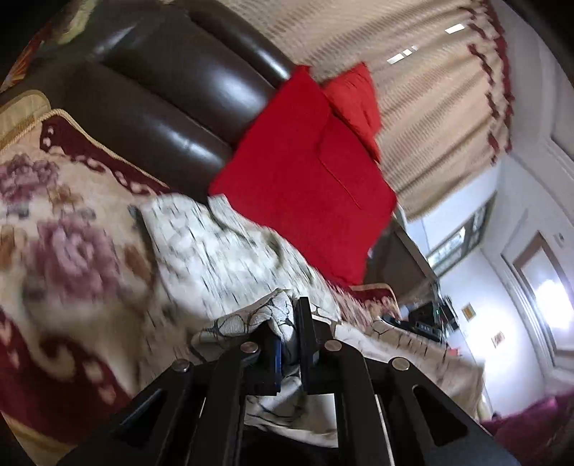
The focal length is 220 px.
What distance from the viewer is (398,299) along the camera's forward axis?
1.186 m

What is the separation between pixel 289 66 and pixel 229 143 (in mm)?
334

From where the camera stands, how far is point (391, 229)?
139.7 centimetres

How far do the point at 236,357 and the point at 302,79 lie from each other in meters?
0.726

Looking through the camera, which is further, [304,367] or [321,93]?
[321,93]

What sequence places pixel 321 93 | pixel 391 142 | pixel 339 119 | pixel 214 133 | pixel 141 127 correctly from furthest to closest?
1. pixel 391 142
2. pixel 339 119
3. pixel 321 93
4. pixel 214 133
5. pixel 141 127

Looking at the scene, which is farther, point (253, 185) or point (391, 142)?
point (391, 142)

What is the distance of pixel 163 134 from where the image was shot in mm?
375

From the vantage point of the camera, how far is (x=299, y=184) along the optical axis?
2.149ft

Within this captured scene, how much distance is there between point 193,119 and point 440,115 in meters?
1.380

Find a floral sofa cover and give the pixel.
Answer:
(65, 229)

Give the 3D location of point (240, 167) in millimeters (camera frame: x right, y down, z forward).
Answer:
(-108, -189, 499)

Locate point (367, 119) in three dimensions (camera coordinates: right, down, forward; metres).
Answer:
(0.336, -0.522, 0.751)

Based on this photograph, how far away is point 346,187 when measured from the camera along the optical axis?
2.586ft

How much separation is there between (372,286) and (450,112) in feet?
4.025

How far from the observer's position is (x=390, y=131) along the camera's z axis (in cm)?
103.2

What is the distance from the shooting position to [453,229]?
85.32 inches

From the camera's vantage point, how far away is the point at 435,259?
8.164 ft
